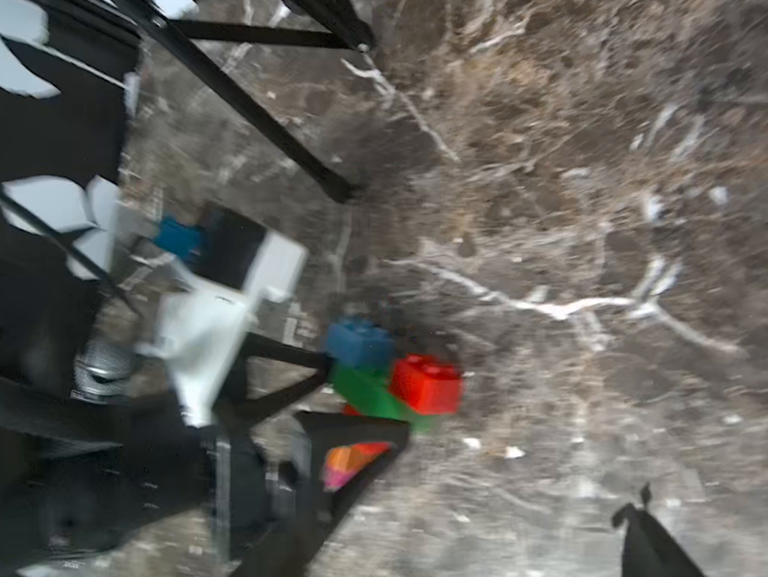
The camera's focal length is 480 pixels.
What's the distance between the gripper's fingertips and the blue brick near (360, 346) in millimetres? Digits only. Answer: 228
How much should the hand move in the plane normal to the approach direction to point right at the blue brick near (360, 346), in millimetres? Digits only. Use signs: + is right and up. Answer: -65, -99
